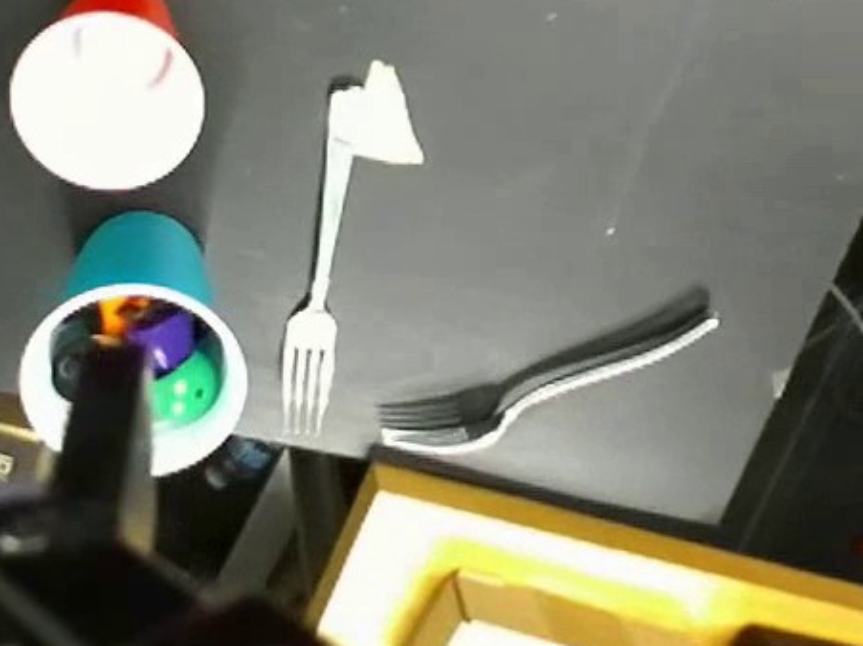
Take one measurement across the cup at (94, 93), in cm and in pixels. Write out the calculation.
True size ≈ 7.8 cm
Opposite edges: (17, 131), (184, 51)
Size in the image = √((184 − 17)² + (131 − 51)²) = 185 px
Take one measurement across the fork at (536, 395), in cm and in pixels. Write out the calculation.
True size ≈ 15.9 cm
Opposite edges: (384, 441), (668, 357)
Size in the image = √((668 − 384)² + (441 − 357)²) = 296 px
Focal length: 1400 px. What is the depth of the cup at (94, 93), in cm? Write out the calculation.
Depth = focal length × true size / size in the image = 1400 × 7.8 / 185 = 59.0 cm
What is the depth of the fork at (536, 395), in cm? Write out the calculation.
Depth = focal length × true size / size in the image = 1400 × 15.9 / 296 = 75.2 cm
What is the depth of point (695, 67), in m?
0.695
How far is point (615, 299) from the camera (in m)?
0.748
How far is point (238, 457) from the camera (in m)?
1.611
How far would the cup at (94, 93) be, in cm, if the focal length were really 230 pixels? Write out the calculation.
Depth = focal length × true size / size in the image = 230 × 7.8 / 185 = 9.7 cm
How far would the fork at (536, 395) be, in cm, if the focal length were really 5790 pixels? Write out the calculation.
Depth = focal length × true size / size in the image = 5790 × 15.9 / 296 = 311.0 cm
